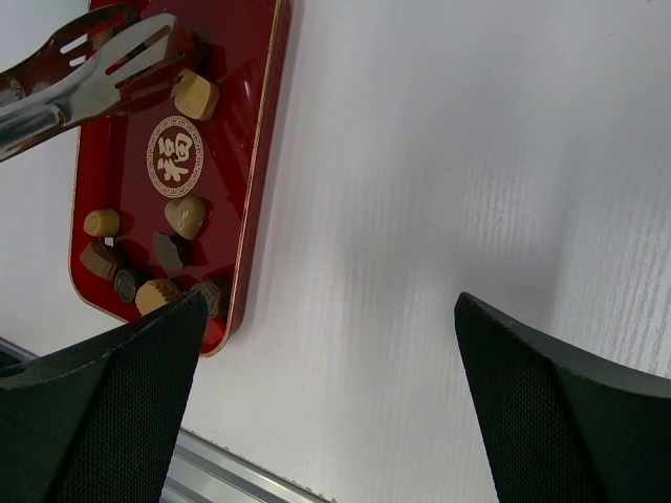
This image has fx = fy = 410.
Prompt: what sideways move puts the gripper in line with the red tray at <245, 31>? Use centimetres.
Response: 5.3 centimetres to the left.

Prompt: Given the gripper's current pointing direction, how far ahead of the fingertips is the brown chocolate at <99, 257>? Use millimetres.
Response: 105 millimetres.

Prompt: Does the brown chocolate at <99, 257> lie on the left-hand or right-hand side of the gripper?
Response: Left.

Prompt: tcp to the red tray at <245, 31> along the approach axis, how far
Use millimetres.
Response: 176 millimetres.

